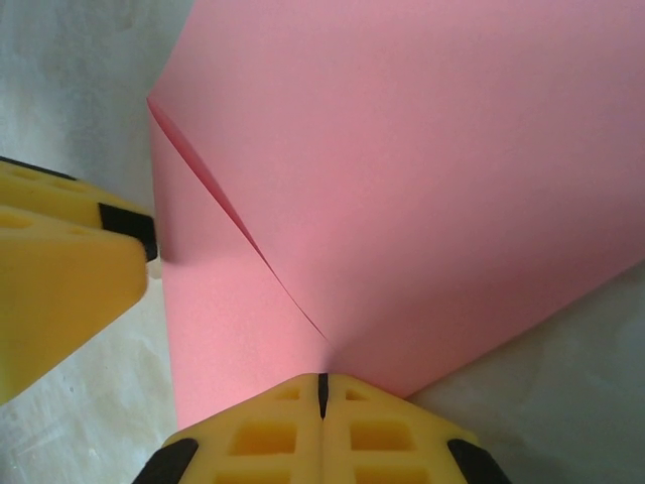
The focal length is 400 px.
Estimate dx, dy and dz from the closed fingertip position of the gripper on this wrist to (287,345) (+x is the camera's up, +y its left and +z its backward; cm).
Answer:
(1.0, 0.9, -0.7)

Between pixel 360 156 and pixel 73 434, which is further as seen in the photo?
pixel 73 434

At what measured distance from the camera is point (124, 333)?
16.1 centimetres

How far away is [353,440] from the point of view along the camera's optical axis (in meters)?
0.071

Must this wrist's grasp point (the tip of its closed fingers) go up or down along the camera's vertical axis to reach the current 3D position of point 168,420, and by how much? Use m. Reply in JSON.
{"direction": "down", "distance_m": 0.030}

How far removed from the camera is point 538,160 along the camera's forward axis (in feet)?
0.202

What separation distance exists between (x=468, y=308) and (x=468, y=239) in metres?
0.012

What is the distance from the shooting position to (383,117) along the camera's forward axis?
0.078m

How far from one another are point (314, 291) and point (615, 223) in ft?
0.192

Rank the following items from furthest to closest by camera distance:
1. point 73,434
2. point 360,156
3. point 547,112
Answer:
1. point 73,434
2. point 360,156
3. point 547,112

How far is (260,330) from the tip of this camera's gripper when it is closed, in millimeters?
25

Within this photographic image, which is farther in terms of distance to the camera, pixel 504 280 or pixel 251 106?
pixel 251 106

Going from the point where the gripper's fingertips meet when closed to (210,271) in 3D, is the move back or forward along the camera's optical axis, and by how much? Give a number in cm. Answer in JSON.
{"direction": "forward", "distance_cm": 2.6}

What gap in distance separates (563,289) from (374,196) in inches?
1.47

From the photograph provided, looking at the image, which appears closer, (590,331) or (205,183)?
(590,331)

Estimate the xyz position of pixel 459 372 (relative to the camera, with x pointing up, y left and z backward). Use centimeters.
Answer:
(-2.4, -2.6, -7.6)

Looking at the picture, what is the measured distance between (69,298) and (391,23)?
8.5cm

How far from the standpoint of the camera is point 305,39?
89 millimetres

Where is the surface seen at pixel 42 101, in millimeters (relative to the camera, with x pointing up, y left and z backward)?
(69, 134, -187)

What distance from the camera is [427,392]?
80 mm

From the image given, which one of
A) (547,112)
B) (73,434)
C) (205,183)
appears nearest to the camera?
(547,112)

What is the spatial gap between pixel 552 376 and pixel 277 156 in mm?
73

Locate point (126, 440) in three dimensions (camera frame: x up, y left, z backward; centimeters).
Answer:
(-8.5, 8.6, -17.2)

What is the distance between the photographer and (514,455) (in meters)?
0.071

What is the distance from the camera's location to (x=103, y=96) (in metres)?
0.150

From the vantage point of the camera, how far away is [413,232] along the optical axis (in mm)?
76
